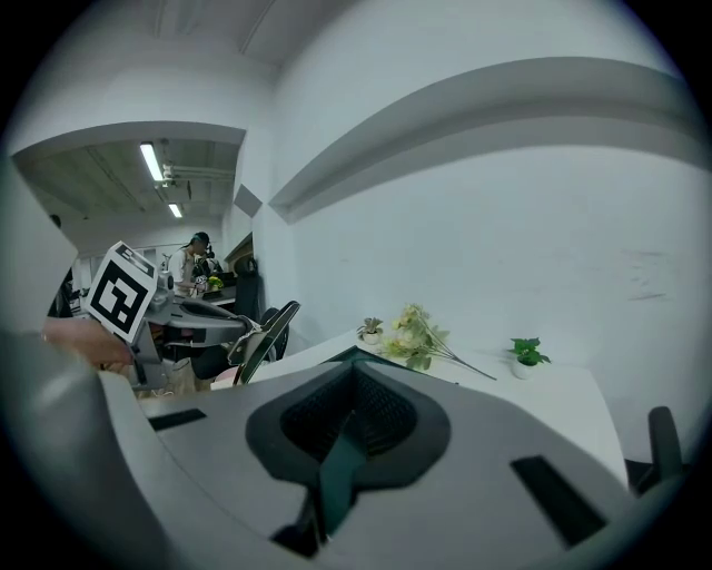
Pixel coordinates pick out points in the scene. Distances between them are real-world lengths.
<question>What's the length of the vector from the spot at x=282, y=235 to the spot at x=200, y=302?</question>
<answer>103.0 cm</answer>
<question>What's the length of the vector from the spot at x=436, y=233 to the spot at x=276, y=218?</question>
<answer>105.4 cm</answer>
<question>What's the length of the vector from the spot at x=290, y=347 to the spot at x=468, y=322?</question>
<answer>145.1 cm</answer>
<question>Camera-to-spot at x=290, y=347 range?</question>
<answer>142.8 cm</answer>
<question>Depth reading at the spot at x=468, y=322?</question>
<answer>43.3 cm</answer>
